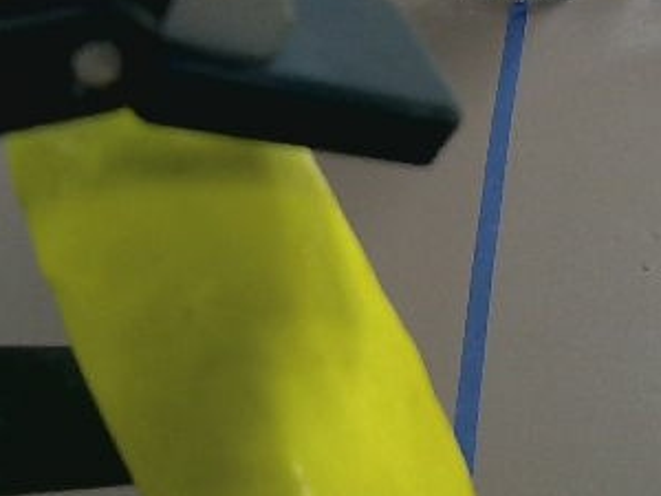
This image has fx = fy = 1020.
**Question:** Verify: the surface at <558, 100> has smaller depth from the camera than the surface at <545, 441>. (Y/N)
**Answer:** N

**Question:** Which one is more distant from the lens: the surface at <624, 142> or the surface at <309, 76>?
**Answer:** That would be the surface at <624, 142>.

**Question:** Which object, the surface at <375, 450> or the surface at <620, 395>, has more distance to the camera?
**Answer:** The surface at <620, 395> is farther.

